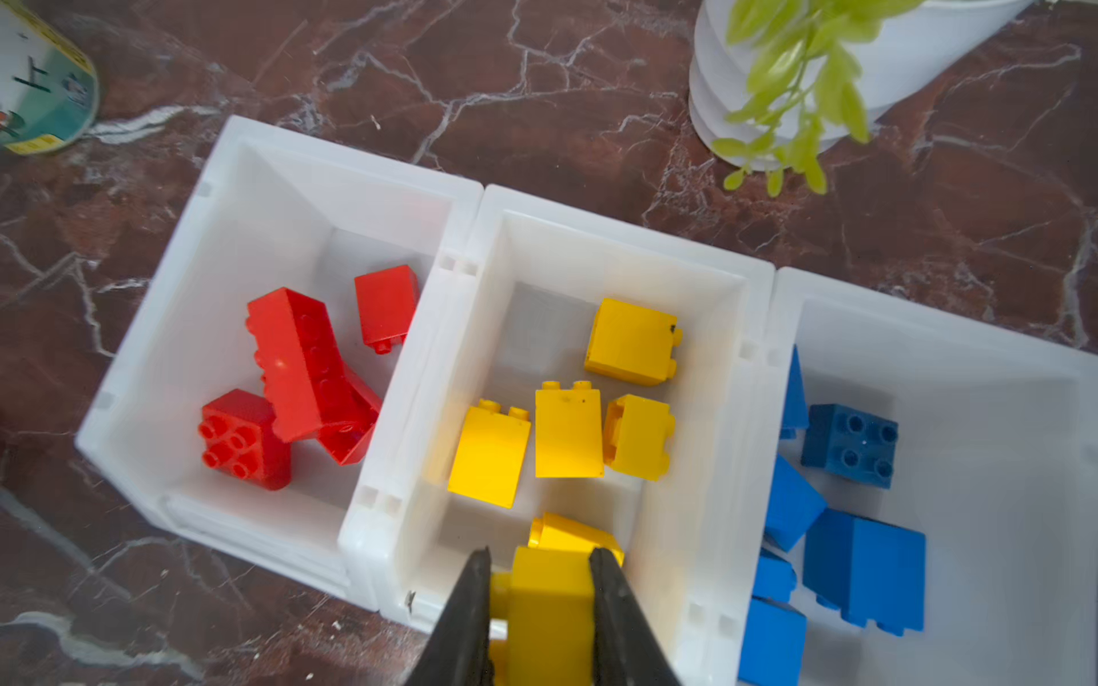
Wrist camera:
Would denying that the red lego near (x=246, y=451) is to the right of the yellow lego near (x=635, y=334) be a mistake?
no

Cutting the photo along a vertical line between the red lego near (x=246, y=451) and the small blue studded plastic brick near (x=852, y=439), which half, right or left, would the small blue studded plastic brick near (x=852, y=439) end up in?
right

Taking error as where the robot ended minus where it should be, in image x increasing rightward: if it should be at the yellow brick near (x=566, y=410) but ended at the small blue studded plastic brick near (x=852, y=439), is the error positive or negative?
positive

